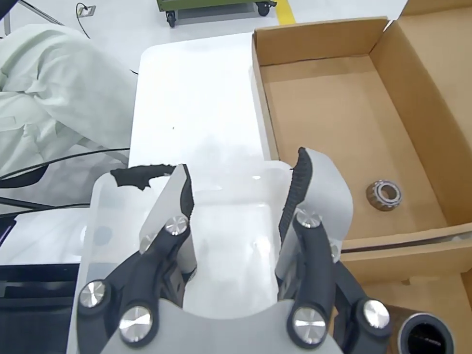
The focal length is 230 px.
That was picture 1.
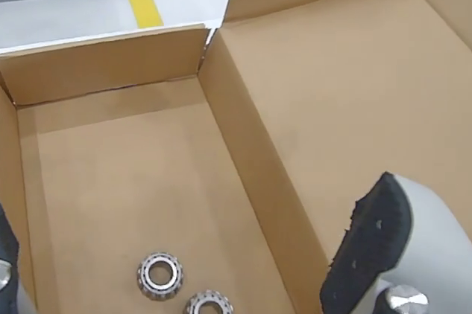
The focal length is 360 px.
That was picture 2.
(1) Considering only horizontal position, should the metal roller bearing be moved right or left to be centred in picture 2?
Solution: right
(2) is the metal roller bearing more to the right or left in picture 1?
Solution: right
